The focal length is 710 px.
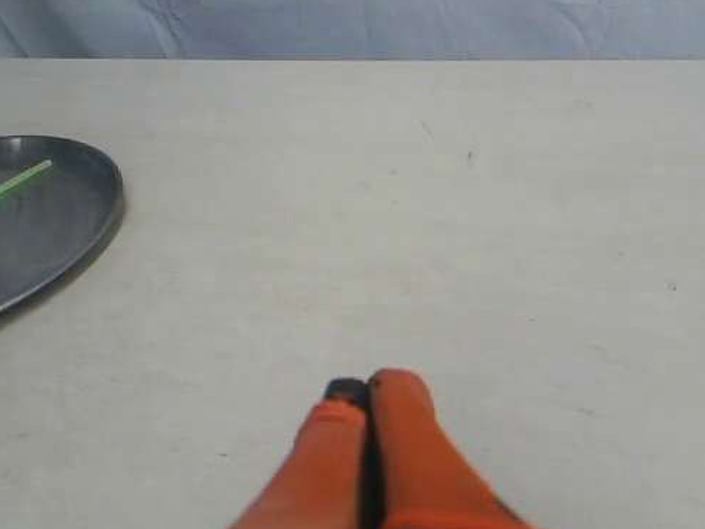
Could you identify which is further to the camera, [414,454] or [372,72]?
[372,72]

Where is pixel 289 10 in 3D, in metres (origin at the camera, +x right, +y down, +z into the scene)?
(-0.074, -0.295, 0.820)

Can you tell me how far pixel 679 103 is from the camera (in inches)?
22.87

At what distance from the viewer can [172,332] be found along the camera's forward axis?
404 millimetres

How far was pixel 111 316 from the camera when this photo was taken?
16.54 inches

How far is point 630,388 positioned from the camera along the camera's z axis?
0.345 meters

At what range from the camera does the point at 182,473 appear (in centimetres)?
32.9

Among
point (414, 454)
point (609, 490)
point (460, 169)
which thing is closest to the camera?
point (414, 454)

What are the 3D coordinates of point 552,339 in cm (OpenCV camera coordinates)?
(10.5, 3.9, 37.5)

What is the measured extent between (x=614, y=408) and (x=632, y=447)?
2.2 centimetres

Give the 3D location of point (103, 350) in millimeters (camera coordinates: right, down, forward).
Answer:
(-137, 47, 398)

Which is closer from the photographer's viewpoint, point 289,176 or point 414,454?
point 414,454

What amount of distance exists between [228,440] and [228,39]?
2.088ft

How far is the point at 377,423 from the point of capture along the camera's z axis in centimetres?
10.1

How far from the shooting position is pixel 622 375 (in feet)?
1.156

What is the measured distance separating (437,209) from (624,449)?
21.0 centimetres

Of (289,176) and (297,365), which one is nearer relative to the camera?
(297,365)

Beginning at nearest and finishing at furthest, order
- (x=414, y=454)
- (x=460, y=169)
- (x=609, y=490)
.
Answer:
(x=414, y=454)
(x=609, y=490)
(x=460, y=169)

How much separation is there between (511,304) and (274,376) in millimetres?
137

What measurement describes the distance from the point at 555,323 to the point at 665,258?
0.091m

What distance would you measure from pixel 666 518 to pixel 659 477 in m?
0.019

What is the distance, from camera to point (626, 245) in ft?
1.422

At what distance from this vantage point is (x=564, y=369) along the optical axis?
35.8cm
